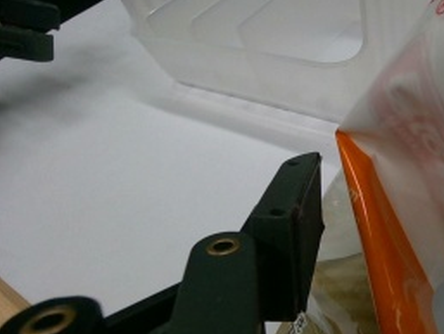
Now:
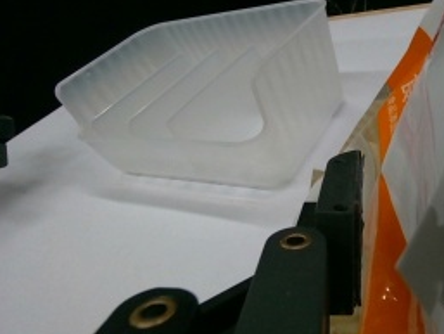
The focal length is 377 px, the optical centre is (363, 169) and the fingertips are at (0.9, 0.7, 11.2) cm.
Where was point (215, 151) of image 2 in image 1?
[293, 70]
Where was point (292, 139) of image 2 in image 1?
[388, 70]
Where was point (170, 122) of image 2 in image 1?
[241, 26]
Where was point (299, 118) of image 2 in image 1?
[400, 44]
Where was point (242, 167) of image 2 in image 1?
[322, 93]
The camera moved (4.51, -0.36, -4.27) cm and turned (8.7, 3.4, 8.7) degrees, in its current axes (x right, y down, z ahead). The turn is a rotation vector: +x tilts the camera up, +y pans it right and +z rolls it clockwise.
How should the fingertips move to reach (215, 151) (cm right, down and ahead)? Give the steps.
Match in image 1: (293, 70)
Lens distortion: small
Without the rotation = (293, 70) rotated by (-8.7, -3.4, -8.7) degrees = (262, 141)
Parallax in x = 262 - 215 = 47 px
Pixels from centre = 262 - 363 = -101 px
Depth = (focal length * move right - pixels from centre * move ahead) / parallax = (377 * 4.51 - (-101) * (-4.27)) / 47 = (1700.27 - 431.27) / 47 = 1269 / 47 = 27.0 cm
Right of the camera = (x - centre x) * depth / focal length = (215 - 363) * 27.0 / 377 = -10.6 cm
Down from the camera = (y - centre y) * depth / focal length = (151 - 169) * 27.0 / 377 = -1.3 cm
Offset = (right, down, depth) - fingertips = (-10.6, -1.3, 27.0) - (0.9, 0.7, 11.2) = (-11.5, -2.0, 15.8) cm
Would closing now pinch that exact spot? no
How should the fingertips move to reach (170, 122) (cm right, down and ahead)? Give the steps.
Match in image 1: (241, 26)
Lens distortion: small
Without the rotation = (241, 26) rotated by (-8.7, -3.4, -8.7) degrees = (206, 107)
Parallax in x = 206 - 170 = 36 px
Pixels from centre = 206 - 363 = -157 px
Depth = (focal length * move right - pixels from centre * move ahead) / parallax = (377 * 4.51 - (-157) * (-4.27)) / 36 = (1700.27 - 670.39) / 36 = 1029.88 / 36 = 28.6 cm
Right of the camera ≈ -14.8 cm
Down from the camera ≈ -3.6 cm
Offset = (right, down, depth) - fingertips = (-14.8, -3.6, 28.6) - (0.9, 0.7, 11.2) = (-15.7, -4.3, 17.4) cm
Would closing now pinch that exact spot? no
